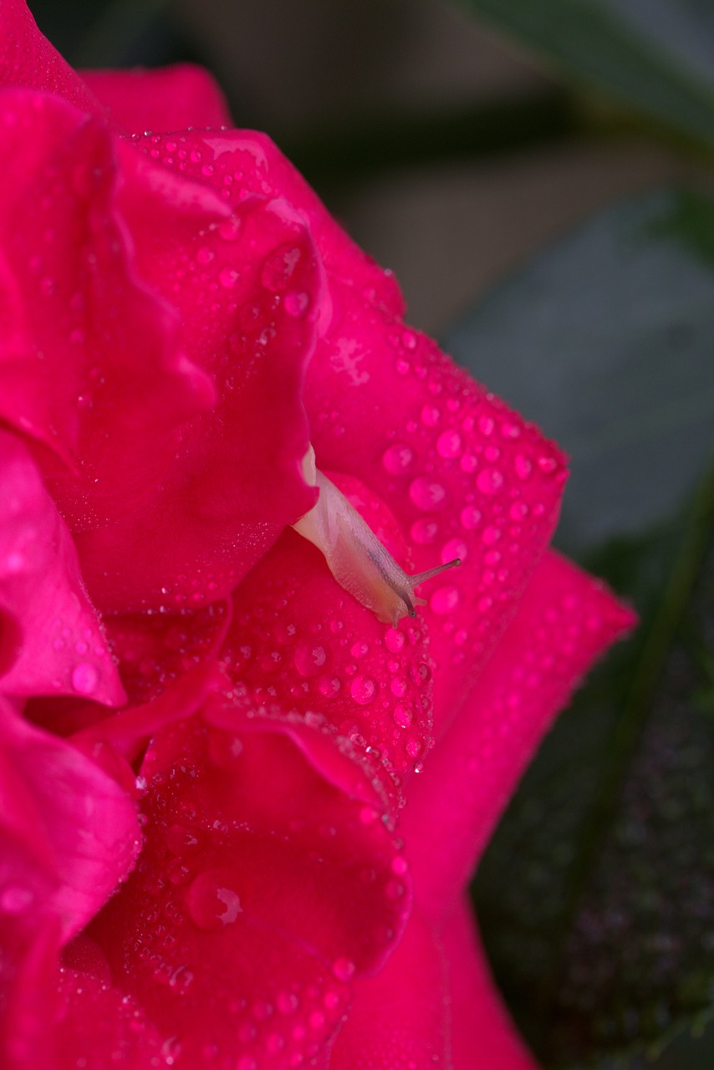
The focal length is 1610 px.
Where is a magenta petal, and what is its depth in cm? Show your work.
Pixel: (248, 374)
Endpoints: (194, 604), (232, 140)
Span in the image = √((232 − 194)² + (604 − 140)²) = 466 px
Actual span ≈ 2.8 cm
Distance from the camera = focal length × actual span / span in the image = 1610 × 2.8 / 466 = 9.7 cm
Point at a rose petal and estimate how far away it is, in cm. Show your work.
Pixel: (412, 431)
Endpoints: (249, 132), (511, 611)
Span in the image = √((511 − 249)² + (611 − 132)²) = 546 px
Actual span ≈ 3.8 cm
Distance from the camera = focal length × actual span / span in the image = 1610 × 3.8 / 546 = 11.2 cm
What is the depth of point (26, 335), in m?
0.093
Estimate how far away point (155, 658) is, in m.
0.108
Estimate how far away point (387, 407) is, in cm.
11.0
